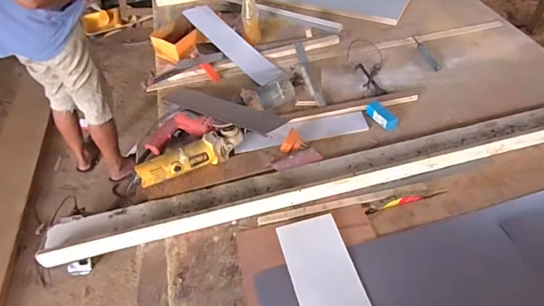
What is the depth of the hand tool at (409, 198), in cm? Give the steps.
Opposite edges: (381, 207), (446, 190)
Actual size across the line of sight ~ 15.2 cm
Apparent size = sqrt((446 - 381)**2 + (207 - 190)**2) = 67 px
Focal length ~ 400 px
Depth = focal length * actual size / apparent size = 400 * 15.2 / 67 = 90.7 cm
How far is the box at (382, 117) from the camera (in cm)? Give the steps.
Opposite edges: (367, 104), (396, 128)
Actual size across the line of sight ~ 9.8 cm
Apparent size = sqrt((396 - 367)**2 + (128 - 104)**2) = 38 px
Depth = focal length * actual size / apparent size = 400 * 9.8 / 38 = 103.2 cm
